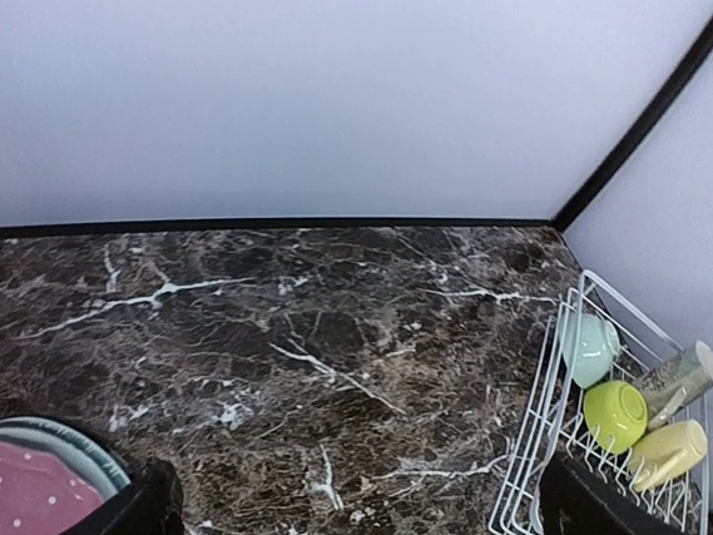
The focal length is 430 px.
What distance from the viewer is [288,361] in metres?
0.457

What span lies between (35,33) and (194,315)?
339 mm

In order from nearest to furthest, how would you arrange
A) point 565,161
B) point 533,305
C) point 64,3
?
point 64,3, point 533,305, point 565,161

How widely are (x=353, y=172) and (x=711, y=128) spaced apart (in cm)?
66.9

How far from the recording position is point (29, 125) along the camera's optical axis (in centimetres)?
34.4

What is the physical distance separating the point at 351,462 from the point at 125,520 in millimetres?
376

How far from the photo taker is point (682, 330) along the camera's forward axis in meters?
0.655

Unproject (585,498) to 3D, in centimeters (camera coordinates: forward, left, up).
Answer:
(7.1, -4.7, -4.7)

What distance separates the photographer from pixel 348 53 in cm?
42.7

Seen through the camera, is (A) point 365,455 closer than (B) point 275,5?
No

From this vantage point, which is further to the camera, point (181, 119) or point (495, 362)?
point (495, 362)

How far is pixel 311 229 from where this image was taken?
0.591 meters

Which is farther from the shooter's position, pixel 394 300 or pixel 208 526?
pixel 394 300

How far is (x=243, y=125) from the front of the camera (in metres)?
0.458

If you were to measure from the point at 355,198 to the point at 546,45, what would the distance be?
35.5cm

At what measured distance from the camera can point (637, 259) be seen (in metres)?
0.745

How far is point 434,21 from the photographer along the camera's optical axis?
425 millimetres

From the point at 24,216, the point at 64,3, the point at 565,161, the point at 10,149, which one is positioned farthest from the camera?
the point at 565,161

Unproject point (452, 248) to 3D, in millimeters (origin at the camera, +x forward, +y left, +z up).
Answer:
(675, -154, 30)

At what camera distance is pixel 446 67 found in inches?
19.04

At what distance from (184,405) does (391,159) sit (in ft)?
1.343

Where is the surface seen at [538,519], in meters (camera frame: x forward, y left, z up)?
(0.425, -0.219, -0.303)

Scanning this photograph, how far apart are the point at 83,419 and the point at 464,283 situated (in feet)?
1.738
